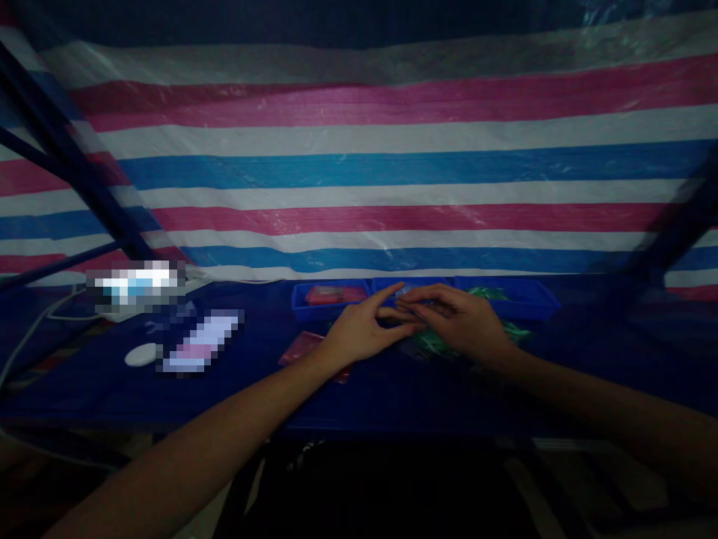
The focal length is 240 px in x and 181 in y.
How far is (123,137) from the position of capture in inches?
16.22

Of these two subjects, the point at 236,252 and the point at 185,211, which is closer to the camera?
the point at 185,211

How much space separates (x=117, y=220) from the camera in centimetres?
49.9

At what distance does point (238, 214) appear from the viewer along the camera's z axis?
0.50 metres

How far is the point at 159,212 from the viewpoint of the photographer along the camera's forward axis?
540 millimetres

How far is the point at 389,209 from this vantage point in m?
0.54

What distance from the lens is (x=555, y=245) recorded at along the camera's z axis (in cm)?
58.6

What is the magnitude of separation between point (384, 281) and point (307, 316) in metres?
0.18

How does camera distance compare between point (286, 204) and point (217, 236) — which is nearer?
point (286, 204)

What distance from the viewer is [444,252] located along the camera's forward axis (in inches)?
24.24

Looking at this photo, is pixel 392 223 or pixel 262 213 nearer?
pixel 262 213

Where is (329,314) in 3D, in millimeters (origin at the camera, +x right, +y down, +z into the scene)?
(-56, 110, 445)

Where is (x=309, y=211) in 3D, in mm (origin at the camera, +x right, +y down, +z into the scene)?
(-109, -166, 526)

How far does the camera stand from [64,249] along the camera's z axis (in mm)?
552

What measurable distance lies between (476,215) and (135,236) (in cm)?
78.7

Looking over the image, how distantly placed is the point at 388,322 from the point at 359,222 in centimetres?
30.9

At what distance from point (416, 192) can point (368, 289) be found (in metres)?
0.30

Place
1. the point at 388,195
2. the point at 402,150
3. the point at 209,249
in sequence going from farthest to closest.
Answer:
the point at 209,249
the point at 388,195
the point at 402,150

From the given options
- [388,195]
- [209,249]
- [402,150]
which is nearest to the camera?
[402,150]

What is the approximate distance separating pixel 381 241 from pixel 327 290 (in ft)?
0.69

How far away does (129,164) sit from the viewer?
45.1cm

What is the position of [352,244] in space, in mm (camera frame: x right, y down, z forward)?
(-18, -79, 579)

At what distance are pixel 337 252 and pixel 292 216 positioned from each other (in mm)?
151
